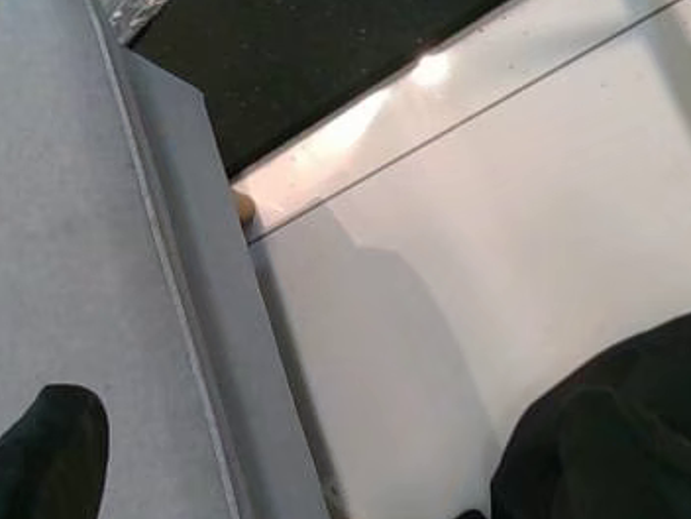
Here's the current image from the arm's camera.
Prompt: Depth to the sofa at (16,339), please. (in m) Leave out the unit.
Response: 0.416

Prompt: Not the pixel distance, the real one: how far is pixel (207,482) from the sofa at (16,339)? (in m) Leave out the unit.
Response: 0.136

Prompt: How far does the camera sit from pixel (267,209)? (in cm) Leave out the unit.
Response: 78.2

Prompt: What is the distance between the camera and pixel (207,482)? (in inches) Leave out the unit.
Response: 14.7

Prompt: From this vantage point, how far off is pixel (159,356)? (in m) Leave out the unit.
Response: 0.391

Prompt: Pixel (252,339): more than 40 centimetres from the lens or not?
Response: Yep

